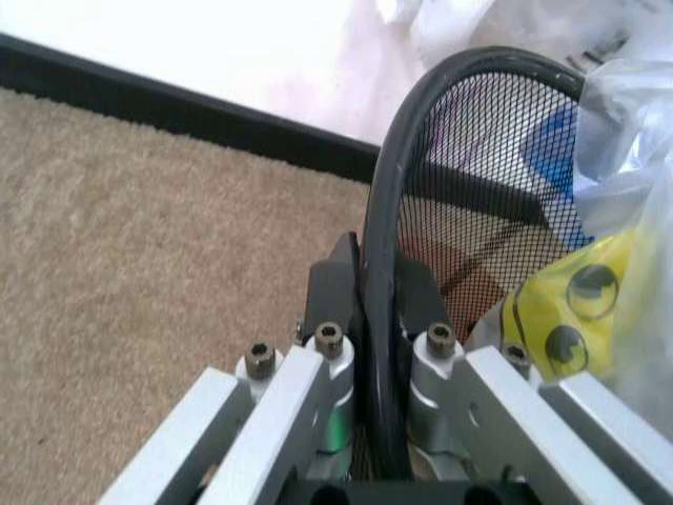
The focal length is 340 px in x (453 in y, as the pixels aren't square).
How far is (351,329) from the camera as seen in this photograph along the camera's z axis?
96 millimetres

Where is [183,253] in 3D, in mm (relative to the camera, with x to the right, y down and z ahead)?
(-155, -2, 346)

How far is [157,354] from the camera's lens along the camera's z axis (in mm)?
302

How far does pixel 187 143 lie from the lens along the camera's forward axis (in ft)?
1.298

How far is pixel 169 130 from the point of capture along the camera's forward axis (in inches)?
15.43

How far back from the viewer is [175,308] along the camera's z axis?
0.322m

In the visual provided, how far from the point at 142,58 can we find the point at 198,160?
92 mm

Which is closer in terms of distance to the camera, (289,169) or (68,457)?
(68,457)

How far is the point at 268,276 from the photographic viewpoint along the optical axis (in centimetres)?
37.0

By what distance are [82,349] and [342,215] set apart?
285mm

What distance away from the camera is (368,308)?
10.3 centimetres

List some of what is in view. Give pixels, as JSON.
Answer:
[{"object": "trash bin", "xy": [484, 179]}, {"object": "garbage bag", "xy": [620, 263]}]

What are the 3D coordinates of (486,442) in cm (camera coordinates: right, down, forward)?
(3.2, 3.0, 7.3)

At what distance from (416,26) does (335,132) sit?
0.142m

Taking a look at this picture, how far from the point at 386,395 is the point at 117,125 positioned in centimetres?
40.4

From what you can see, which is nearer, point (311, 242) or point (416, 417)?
point (416, 417)

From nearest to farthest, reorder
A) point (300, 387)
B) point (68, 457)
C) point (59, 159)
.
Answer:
point (300, 387) < point (68, 457) < point (59, 159)

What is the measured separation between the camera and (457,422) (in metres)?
0.082
